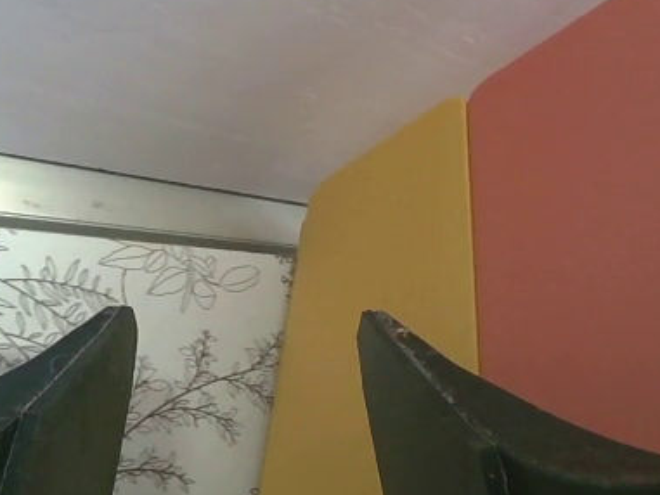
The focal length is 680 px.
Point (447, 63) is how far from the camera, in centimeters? The depth is 24.0 centimeters.
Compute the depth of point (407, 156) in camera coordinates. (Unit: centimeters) I'd say 21.5 centimeters.
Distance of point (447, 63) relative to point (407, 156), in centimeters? approx 4.7 centimeters
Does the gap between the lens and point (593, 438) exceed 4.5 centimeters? Yes
